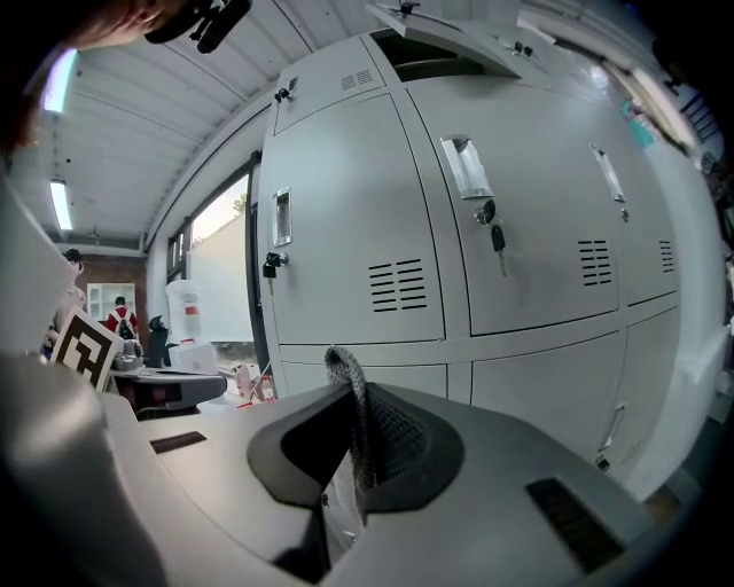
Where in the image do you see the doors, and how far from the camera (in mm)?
(357, 231), 228 mm

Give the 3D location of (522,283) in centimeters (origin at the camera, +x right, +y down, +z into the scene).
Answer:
(18.8, -1.5, 16.4)

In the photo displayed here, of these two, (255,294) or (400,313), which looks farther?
(255,294)

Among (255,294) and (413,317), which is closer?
(413,317)

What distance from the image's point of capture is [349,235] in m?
0.232

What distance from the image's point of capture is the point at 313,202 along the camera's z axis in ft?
0.818

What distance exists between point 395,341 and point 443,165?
0.244 m

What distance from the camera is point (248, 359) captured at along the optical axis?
1433 millimetres

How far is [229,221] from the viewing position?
4.946 ft

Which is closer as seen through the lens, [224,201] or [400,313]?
[400,313]

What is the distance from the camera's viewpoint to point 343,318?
0.775 feet

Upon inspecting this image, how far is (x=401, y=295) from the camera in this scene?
211 millimetres

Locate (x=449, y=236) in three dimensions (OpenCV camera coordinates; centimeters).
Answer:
(10.2, -7.2, 19.2)

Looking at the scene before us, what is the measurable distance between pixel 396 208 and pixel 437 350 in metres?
0.188

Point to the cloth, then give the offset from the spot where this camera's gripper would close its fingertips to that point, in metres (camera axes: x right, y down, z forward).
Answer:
[345, 373], offset (-0.006, 0.000, 0.007)

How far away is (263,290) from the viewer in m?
0.284

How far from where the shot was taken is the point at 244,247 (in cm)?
125.9

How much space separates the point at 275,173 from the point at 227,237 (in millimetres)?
1820

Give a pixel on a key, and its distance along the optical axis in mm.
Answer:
[499,240], 143 mm

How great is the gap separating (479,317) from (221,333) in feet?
7.381
